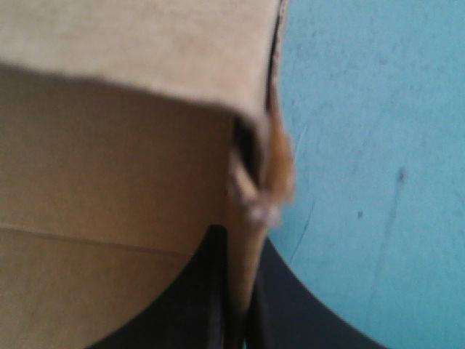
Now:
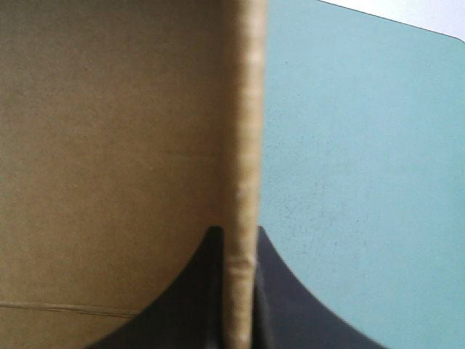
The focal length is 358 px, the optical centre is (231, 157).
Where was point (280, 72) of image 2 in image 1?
out of view
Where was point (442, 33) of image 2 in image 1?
out of view
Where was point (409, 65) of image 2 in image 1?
out of view
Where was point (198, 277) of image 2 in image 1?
on the gripper
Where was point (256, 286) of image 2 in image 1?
on the gripper
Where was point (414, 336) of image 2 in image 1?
out of view
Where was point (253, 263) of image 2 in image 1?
moved
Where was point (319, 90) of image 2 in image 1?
out of view
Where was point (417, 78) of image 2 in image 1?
out of view
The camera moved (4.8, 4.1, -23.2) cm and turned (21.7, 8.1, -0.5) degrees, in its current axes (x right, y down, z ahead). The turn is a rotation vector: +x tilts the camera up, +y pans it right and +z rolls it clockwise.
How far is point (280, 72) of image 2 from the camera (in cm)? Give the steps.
In image 1: out of view, so can't triangulate
Estimated depth ≈ 53.1 cm
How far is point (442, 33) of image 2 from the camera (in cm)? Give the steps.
In image 1: out of view, so can't triangulate
Estimated depth ≈ 60.9 cm
